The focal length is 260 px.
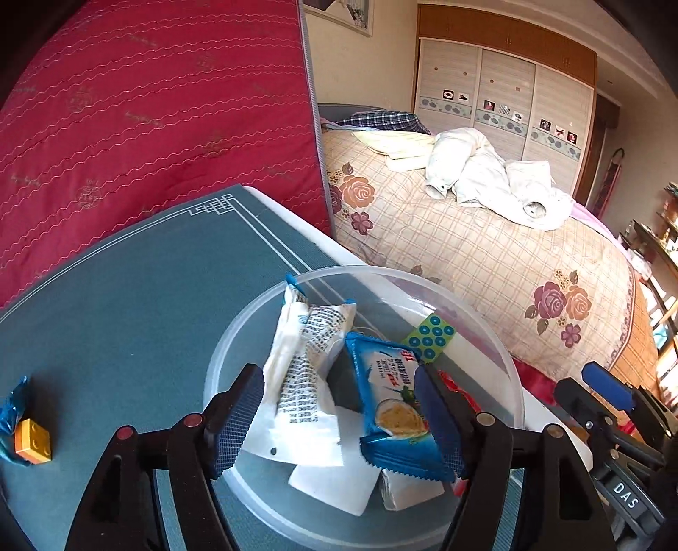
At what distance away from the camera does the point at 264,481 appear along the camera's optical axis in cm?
12.0

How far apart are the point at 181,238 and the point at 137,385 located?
227mm

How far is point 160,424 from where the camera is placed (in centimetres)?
14.8

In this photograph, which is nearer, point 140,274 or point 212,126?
point 140,274

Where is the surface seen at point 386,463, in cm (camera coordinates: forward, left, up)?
(11.3, -2.3, -8.4)

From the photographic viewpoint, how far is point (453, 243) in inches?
31.05

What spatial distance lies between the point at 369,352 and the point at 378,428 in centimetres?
5.7

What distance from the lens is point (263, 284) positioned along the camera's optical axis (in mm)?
264

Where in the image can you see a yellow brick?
[33,441]

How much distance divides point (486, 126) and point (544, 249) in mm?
2710

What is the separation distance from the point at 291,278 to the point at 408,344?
0.11 m

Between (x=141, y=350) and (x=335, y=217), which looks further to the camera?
(x=335, y=217)

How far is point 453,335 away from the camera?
20.7 cm

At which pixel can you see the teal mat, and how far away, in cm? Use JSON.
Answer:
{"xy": [127, 305], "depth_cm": 22.5}

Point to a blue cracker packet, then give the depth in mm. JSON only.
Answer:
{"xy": [394, 407], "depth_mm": 133}

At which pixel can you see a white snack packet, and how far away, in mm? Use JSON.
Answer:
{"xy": [305, 365], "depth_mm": 152}

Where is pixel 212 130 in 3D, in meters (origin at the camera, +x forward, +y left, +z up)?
(0.453, 0.291, 0.383)

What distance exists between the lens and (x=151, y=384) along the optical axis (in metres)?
0.17

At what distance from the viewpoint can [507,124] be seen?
2115 mm

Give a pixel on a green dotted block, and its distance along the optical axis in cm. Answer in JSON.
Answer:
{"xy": [430, 337], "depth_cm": 20.6}

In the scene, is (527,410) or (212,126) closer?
(527,410)

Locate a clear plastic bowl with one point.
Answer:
[487, 339]

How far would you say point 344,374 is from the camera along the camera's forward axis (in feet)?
0.62
